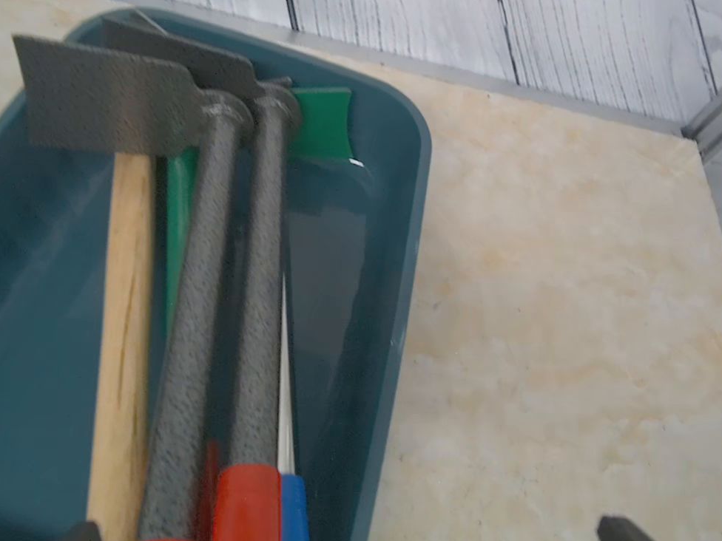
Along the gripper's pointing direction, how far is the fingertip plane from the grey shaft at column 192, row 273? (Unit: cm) 14.3 centimeters
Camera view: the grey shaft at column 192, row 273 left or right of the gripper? left
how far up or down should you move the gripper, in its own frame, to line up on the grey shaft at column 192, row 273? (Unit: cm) 3.2 centimeters down
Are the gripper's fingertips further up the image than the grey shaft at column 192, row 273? no
